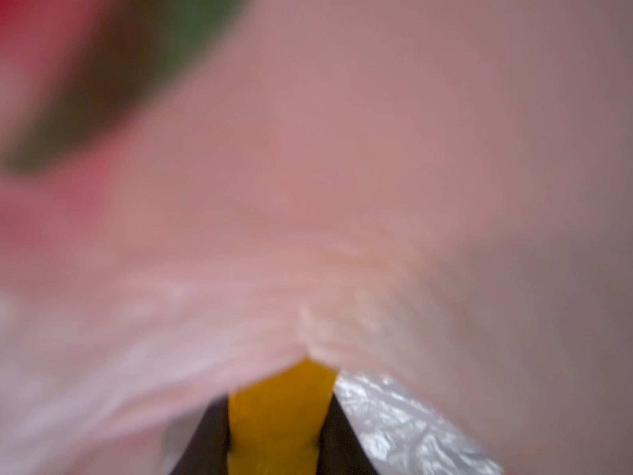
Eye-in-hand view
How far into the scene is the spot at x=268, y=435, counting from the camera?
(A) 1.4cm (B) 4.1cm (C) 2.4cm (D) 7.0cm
(D)
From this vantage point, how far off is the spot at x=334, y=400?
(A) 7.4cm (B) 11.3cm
(A)
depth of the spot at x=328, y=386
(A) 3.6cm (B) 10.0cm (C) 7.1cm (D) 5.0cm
(C)
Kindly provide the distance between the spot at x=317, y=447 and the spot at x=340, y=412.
1.1cm
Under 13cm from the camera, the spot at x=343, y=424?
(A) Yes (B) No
(A)
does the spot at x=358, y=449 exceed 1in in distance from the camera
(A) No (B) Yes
(B)
